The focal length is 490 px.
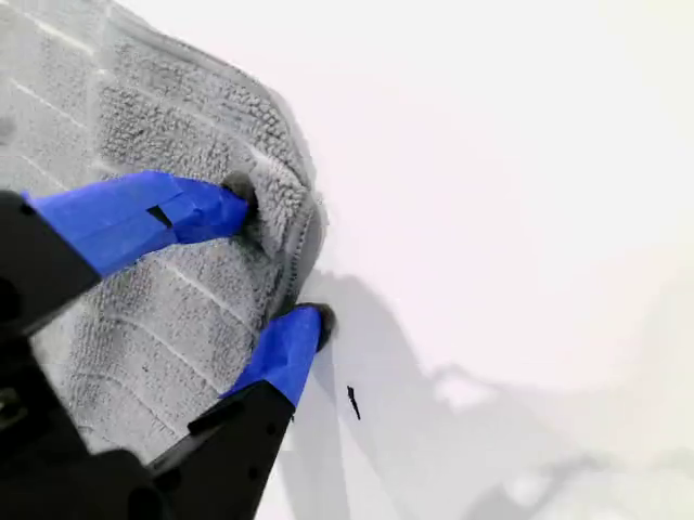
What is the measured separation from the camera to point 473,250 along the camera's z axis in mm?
120

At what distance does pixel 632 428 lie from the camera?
0.107 metres

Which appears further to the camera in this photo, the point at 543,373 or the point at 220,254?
the point at 220,254

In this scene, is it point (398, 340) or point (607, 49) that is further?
point (398, 340)

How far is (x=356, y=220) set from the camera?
0.440ft

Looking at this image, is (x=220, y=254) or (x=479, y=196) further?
(x=220, y=254)

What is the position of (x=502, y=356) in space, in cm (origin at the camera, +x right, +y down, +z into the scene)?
(3.7, 2.4, 11.9)

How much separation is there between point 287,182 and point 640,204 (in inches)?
3.46

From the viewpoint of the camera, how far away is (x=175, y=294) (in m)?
0.176

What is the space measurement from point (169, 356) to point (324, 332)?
7.1 centimetres

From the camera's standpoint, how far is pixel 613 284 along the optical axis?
107mm

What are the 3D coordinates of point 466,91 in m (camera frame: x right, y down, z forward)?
(0.027, -0.040, 0.117)

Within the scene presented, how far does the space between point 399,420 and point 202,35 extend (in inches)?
5.15

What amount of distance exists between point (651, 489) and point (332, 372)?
0.267 feet

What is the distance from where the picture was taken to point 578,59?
106mm

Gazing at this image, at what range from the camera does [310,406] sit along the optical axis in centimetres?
14.8

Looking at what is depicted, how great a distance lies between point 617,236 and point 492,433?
0.055 metres

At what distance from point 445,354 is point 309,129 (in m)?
0.072

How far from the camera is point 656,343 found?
0.104 meters

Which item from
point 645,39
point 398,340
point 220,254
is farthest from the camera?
point 220,254

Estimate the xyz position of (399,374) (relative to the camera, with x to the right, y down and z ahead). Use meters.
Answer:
(0.013, 0.031, 0.132)

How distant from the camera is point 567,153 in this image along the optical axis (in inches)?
4.27

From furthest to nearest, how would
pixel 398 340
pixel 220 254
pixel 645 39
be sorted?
pixel 220 254 > pixel 398 340 > pixel 645 39
